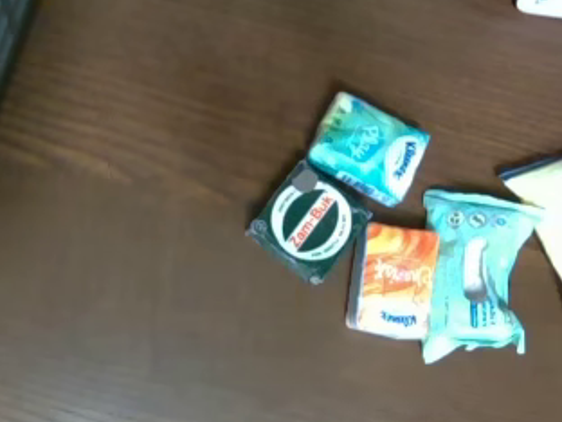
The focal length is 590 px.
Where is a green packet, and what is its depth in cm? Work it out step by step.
Position in the image: (314, 219)
Edge pixels: (274, 196), (347, 252)
Apparent size = √((347 − 274)² + (252 − 196)²) = 92 px
Actual size ≈ 6.3 cm
Depth = focal length × actual size / apparent size = 590 × 6.3 / 92 = 40.4 cm
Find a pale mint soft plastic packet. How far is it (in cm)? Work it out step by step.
Position in the image: (481, 224)
Edge pixels: (481, 347), (483, 196)
Apparent size = √((483 − 481)² + (347 − 196)²) = 151 px
Actual size ≈ 10.6 cm
Depth = focal length × actual size / apparent size = 590 × 10.6 / 151 = 41.4 cm
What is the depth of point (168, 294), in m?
0.417
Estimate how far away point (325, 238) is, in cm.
40.2
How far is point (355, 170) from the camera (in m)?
0.407
